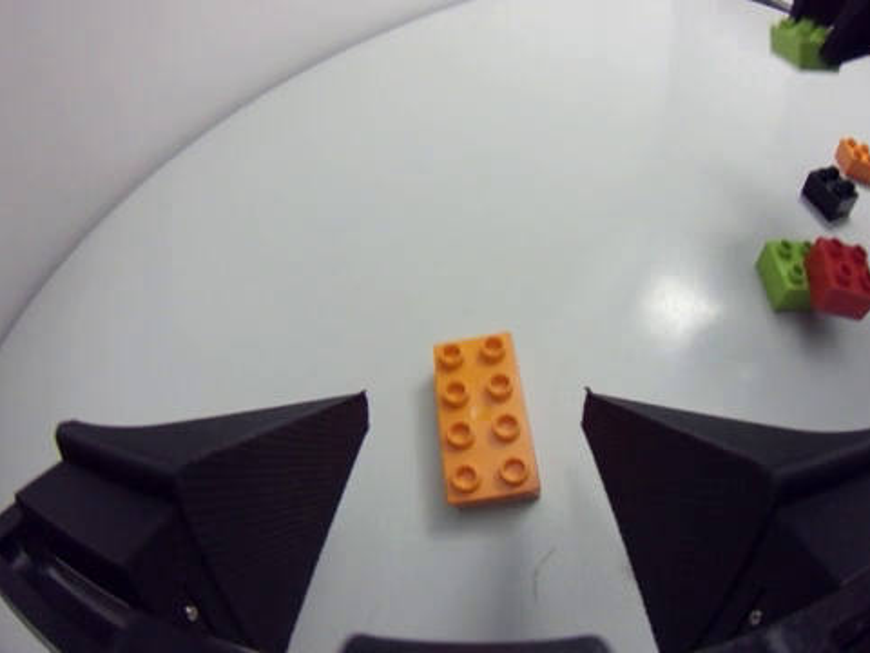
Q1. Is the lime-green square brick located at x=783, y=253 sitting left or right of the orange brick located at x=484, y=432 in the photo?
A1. right

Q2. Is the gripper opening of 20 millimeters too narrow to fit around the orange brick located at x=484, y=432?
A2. yep

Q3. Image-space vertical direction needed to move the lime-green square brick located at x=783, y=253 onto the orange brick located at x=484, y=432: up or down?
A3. down

